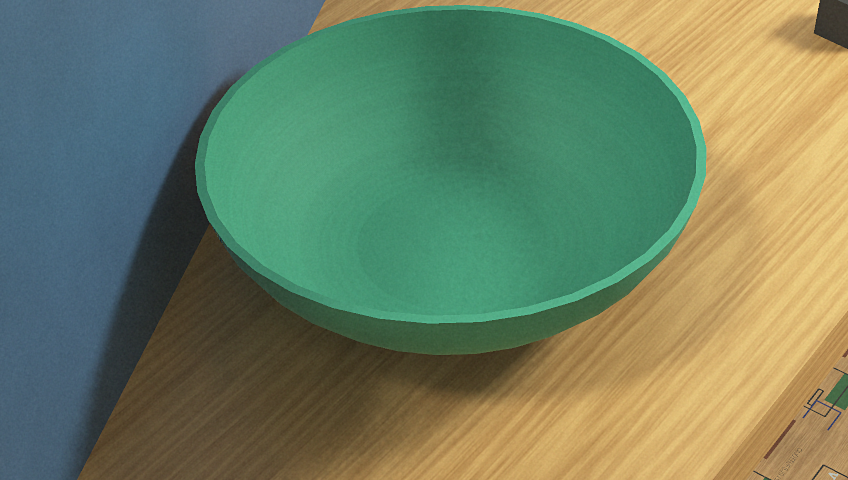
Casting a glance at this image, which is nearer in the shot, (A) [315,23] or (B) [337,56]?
(B) [337,56]

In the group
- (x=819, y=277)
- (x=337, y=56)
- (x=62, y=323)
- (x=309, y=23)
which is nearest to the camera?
(x=62, y=323)

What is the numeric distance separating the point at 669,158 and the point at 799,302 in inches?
2.42

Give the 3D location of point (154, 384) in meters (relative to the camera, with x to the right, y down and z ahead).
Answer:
(-0.082, 0.044, 0.418)

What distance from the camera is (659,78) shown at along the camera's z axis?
44.9 cm

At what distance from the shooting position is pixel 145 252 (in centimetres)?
42.0

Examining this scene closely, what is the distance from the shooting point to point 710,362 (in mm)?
417

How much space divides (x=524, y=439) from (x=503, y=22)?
160 millimetres

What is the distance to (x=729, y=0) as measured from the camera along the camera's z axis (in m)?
0.566

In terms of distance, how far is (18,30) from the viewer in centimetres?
32.7

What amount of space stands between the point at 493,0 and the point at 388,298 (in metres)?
0.185

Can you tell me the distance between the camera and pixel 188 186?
0.449 meters

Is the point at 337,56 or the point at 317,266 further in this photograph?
the point at 337,56

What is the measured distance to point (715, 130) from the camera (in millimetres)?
502

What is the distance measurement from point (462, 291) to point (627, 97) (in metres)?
0.090

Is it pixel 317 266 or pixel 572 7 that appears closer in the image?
pixel 317 266

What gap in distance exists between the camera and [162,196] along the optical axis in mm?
428

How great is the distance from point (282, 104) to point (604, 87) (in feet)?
0.363

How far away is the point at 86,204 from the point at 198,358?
0.072 meters

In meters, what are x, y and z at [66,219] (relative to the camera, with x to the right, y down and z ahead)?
(-0.095, -0.005, 0.364)

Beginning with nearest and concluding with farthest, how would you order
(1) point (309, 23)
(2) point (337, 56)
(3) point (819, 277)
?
(3) point (819, 277)
(2) point (337, 56)
(1) point (309, 23)

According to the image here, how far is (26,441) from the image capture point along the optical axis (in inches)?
14.08

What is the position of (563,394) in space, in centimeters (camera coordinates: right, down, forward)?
(4.2, 4.6, 40.9)
